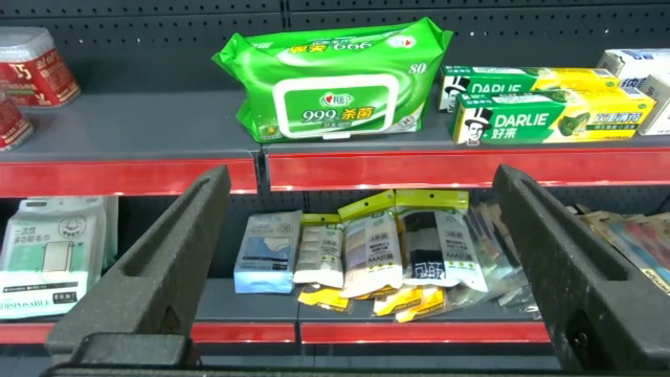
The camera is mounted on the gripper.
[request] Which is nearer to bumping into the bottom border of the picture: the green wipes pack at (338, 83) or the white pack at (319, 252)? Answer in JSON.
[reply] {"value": "the white pack"}
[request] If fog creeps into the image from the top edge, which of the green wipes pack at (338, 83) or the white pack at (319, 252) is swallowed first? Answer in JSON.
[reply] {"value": "the green wipes pack"}
